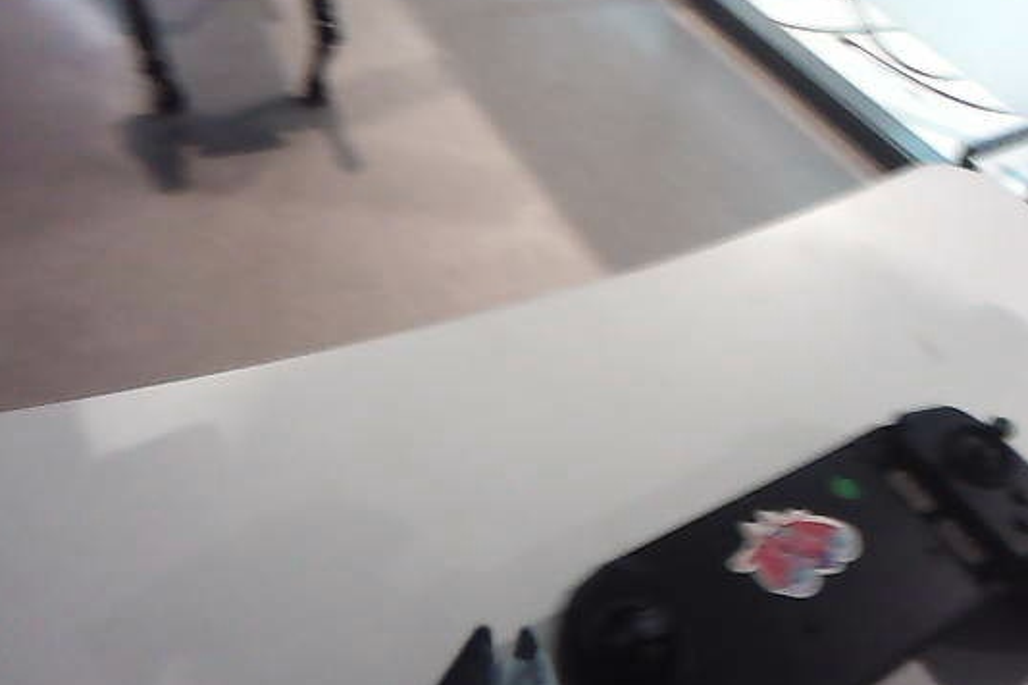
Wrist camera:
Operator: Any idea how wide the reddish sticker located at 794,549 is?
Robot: 0.040 m.
